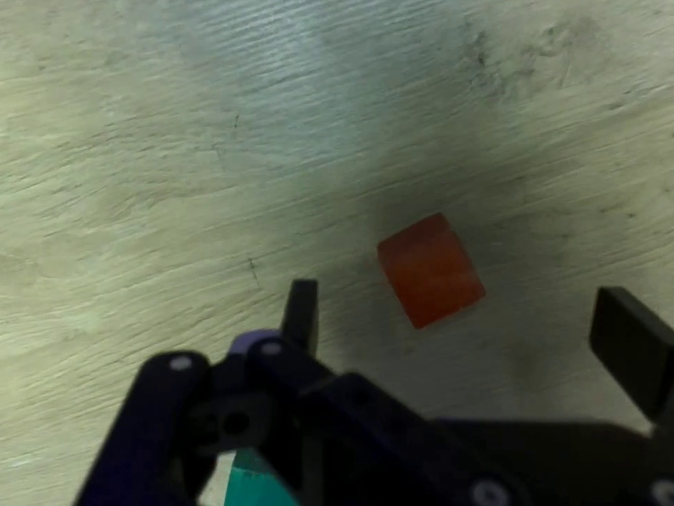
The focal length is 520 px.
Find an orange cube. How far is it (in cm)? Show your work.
Location: (424, 261)
Edge pixels: (394, 289), (464, 252)
Span in the image = √((464 − 394)² + (289 − 252)²) = 79 px
Actual span ≈ 3.7 cm
Depth = focal length × actual span ÷ span in the image = 520 × 3.7 ÷ 79 = 24.4 cm
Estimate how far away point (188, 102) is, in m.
0.265
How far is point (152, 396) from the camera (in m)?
0.099
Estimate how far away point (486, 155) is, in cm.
27.0
